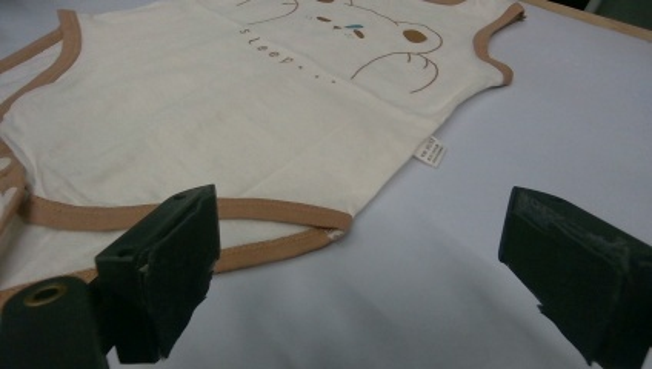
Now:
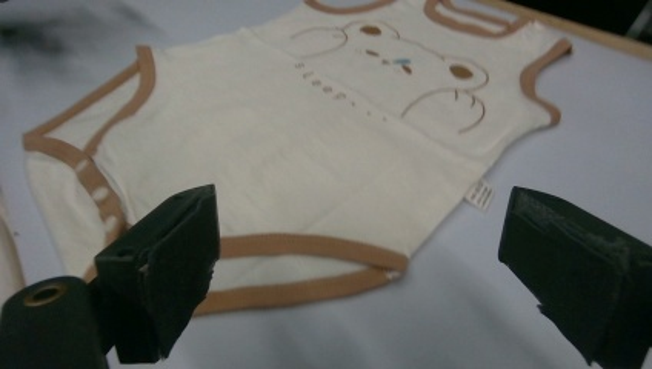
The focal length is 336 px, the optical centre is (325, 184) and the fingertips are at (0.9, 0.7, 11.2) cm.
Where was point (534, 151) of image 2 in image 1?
[486, 109]
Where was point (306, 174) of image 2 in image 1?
[246, 137]
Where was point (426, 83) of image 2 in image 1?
[379, 47]
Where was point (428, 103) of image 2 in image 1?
[379, 66]
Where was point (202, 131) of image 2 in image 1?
[131, 97]
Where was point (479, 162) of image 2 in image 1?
[430, 120]
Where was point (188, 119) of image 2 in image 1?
[116, 85]
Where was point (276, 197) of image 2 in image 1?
[211, 162]
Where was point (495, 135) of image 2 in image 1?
[447, 94]
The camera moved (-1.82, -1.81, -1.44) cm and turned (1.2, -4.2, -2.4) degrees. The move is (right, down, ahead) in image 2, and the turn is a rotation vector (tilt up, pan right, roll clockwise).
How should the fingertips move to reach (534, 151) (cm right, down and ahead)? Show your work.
Match in image 1: (486, 109)
Lens distortion: small
Without the rotation = (486, 109) rotated by (-1.2, 4.2, 2.4) degrees = (520, 121)
Shift in y = 121 − 151 = -30 px
Pixels from centre = 121 − 184 = -63 px
Depth = (focal length × move down − pixels from centre × move ahead) / shift = (336 × (-1.81) − (-63) × (-1.44)) / (-30) = (-608.16 − 90.72) / (-30) = -698.88 / (-30) = 23.3 cm
Right of the camera = (x − centre x) × depth / focal length = (534 − 325) × 23.3 / 336 = 14.5 cm
Down from the camera = (y − centre y) × depth / focal length = (151 − 184) × 23.3 / 336 = -2.3 cm
From the fingertips = (right, down, depth) − fingertips = (14.5, -2.3, 23.3) − (0.9, 0.7, 11.2) = (13.6, -3.0, 12.1) cm
Between the fingers? no
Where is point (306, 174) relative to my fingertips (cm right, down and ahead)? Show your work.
Match in image 1: (246, 137)
Lens distortion: small
Without the rotation = (246, 137) rotated by (-1.2, 4.2, 2.4) degrees = (274, 142)
Shift in x = 274 − 306 = -32 px
Pixels from centre = 274 − 325 = -51 px
Depth = (focal length × move right − pixels from centre × move ahead) / shift = (336 × (-1.82) − (-51) × (-1.44)) / (-32) = (-611.52 − 73.44) / (-32) = -684.96 / (-32) = 21.4 cm
Right of the camera = (x − centre x) × depth / focal length = (306 − 325) × 21.4 / 336 = -1.2 cm
Down from the camera = (y − centre y) × depth / focal length = (174 − 184) × 21.4 / 336 = -0.6 cm
From the fingertips = (right, down, depth) − fingertips = (-1.2, -0.6, 21.4) − (0.9, 0.7, 11.2) = (-2.1, -1.3, 10.2) cm
Between the fingers? no
